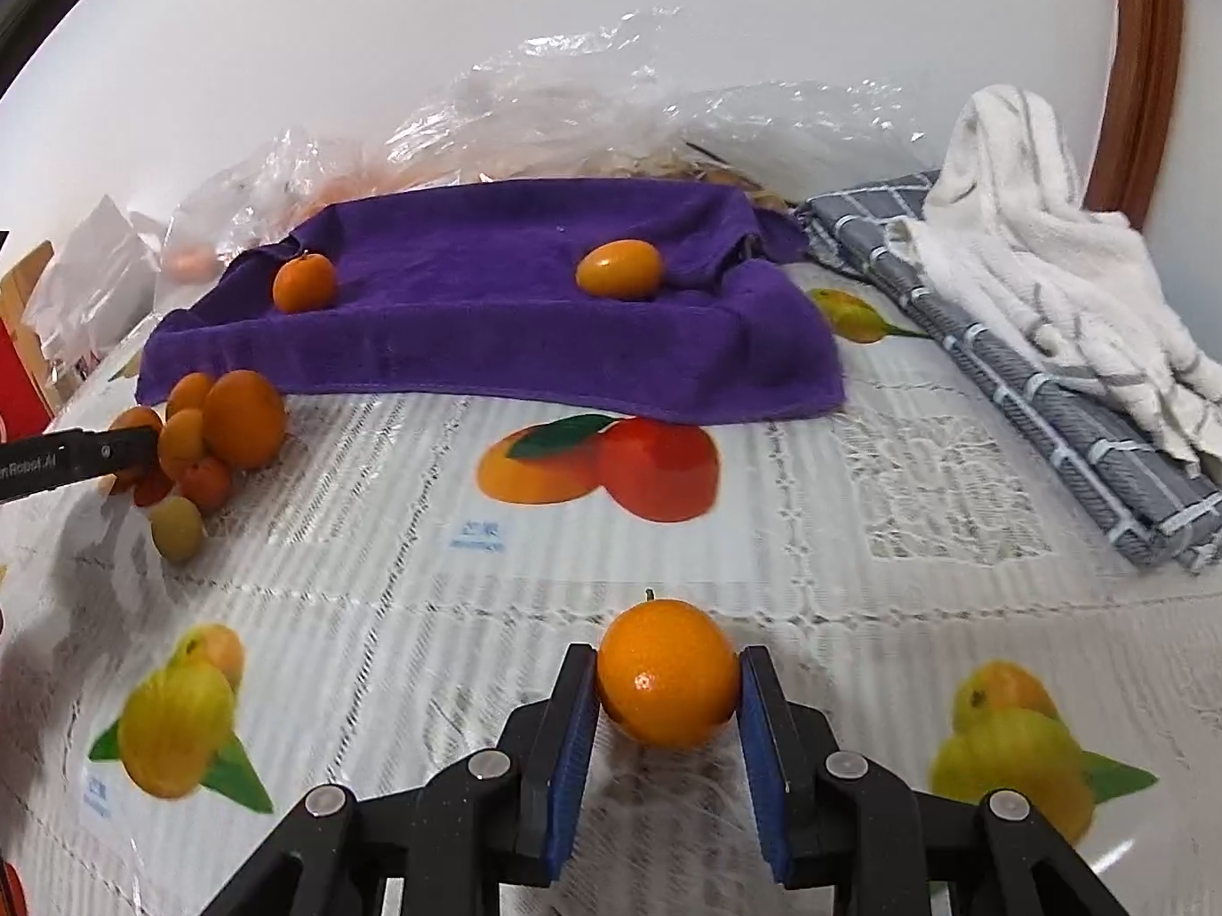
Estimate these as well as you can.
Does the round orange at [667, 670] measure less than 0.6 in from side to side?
No
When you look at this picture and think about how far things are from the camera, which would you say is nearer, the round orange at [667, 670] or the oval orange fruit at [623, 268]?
The round orange
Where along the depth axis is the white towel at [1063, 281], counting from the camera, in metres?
0.196 m
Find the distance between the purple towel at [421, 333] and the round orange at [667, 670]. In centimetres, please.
17.3 cm
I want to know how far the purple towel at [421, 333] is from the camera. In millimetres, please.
196 mm
